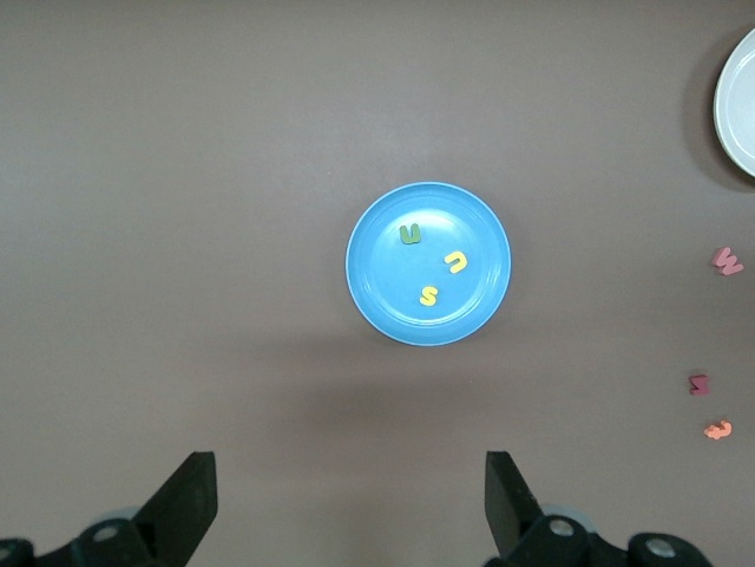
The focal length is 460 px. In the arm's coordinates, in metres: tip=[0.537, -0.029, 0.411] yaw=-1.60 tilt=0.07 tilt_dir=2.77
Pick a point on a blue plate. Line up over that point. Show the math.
Blue plate: at (378, 295)
Spot straight below the gripper: (381, 287)
Offset right in the image ≈ -0.004 m
Offset up in the image ≈ -0.009 m
Image right, in the arm's axes = (cos(yaw), sin(yaw)) = (cos(-1.60), sin(-1.60)) = (-0.029, -1.000)
Image up, in the arm's axes = (-sin(yaw), cos(yaw)) = (1.000, -0.029)
Move = offset right × image right + offset up × image up = -0.004 × (-0.029, -1.000) + (-0.009) × (1.000, -0.029) = (-0.009, 0.004) m
New position = tip + move = (0.537, -0.029) + (-0.009, 0.004) = (0.528, -0.025) m
Distance to move = √((-0.009)² + 0.004²) = 0.010 m
Lined up before the move (within 0.02 m)? 0.010 < 0.02, so yes
